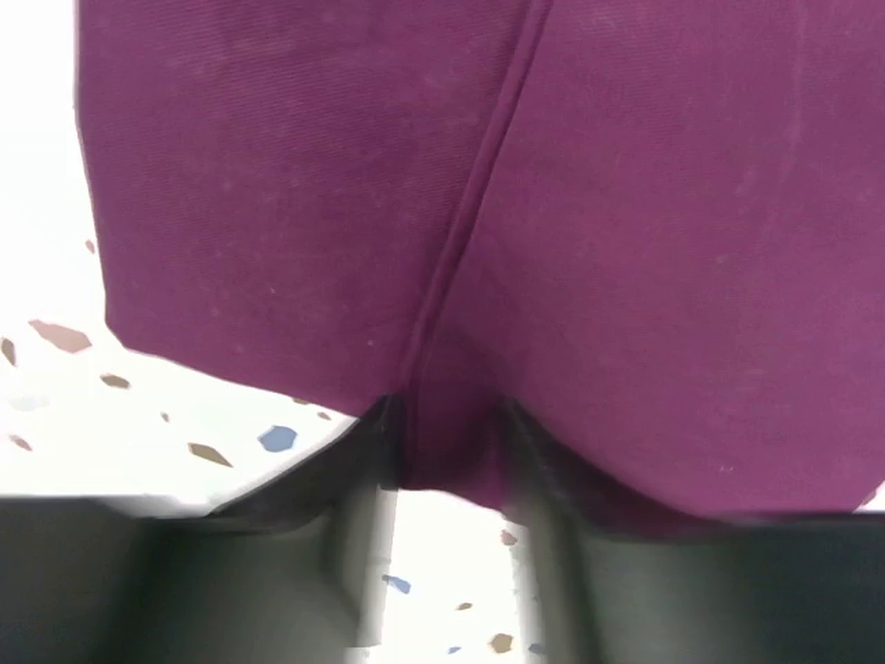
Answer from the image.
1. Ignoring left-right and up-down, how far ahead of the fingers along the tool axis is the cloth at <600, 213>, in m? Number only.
0.031
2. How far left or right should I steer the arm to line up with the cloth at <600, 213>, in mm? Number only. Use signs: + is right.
39
